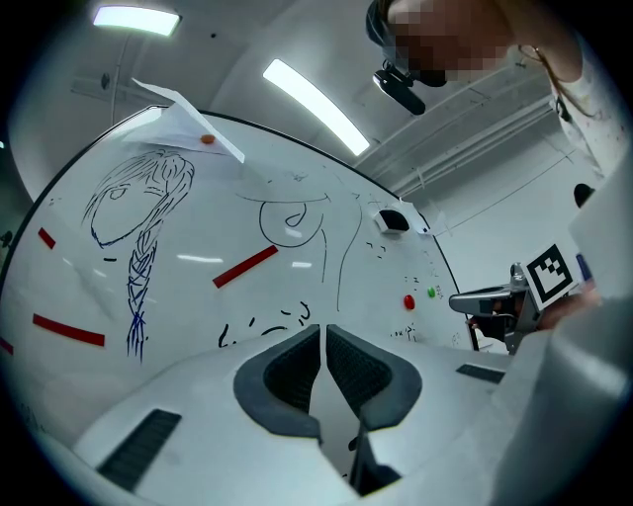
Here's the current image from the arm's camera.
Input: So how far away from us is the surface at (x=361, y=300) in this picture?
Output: The camera's distance to the surface at (x=361, y=300) comes out to 206 mm.
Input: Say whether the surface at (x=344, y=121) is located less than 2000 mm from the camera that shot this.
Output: Yes
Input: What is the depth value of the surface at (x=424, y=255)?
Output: The camera sees the surface at (x=424, y=255) at a depth of 437 mm.
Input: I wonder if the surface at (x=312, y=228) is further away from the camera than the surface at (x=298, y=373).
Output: Yes
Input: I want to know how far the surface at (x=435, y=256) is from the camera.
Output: Seen from the camera, the surface at (x=435, y=256) lies at a depth of 506 mm.
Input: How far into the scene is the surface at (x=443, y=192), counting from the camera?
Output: The depth of the surface at (x=443, y=192) is 1952 mm.
